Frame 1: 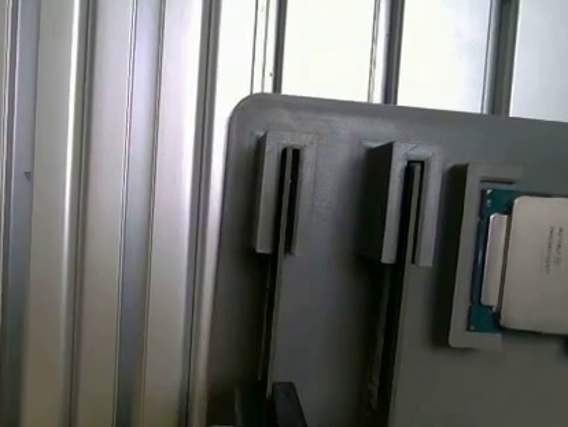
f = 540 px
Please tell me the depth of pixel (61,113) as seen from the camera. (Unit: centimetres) 17 cm
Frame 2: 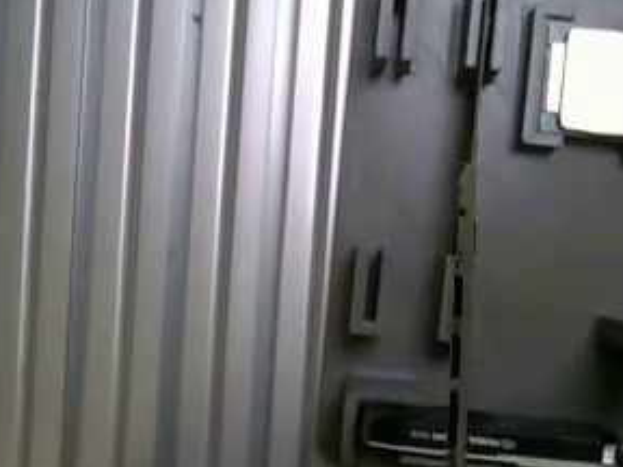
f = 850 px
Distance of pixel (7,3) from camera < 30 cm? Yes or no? no
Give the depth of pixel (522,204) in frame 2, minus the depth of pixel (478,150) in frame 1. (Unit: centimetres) 17 cm
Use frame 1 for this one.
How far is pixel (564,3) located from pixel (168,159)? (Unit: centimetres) 15 cm
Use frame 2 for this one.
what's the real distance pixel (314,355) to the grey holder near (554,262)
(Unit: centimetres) 11 cm
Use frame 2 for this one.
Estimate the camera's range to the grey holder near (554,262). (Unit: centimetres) 36 cm
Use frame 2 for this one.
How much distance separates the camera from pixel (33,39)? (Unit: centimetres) 37 cm
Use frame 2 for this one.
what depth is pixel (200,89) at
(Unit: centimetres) 37 cm
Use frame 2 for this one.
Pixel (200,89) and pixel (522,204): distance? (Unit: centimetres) 14 cm
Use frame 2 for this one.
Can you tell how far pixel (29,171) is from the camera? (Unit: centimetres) 37 cm
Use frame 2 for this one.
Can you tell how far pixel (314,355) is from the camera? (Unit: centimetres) 37 cm
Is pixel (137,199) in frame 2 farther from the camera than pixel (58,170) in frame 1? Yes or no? yes
